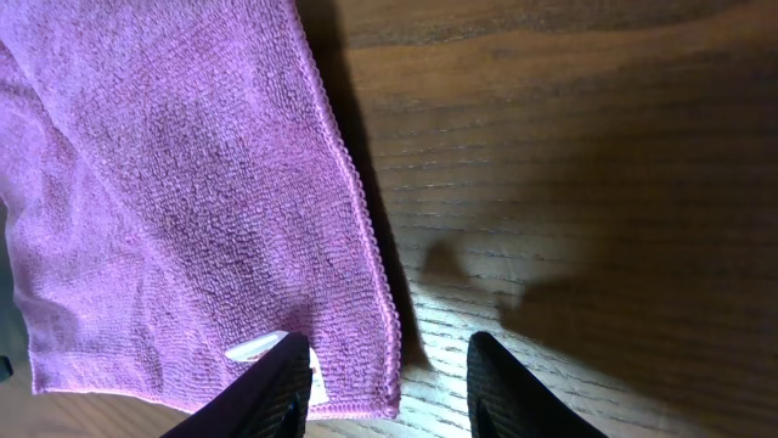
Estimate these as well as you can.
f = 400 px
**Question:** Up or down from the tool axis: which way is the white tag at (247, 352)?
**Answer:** down

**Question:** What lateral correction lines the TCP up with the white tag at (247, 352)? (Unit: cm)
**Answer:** 4.6 cm to the left

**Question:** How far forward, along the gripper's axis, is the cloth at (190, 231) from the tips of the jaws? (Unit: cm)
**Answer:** 4.7 cm

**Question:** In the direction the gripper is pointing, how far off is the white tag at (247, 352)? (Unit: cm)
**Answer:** 2.9 cm

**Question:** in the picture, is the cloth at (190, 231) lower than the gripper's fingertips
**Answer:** no

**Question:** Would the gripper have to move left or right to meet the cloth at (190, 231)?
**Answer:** left

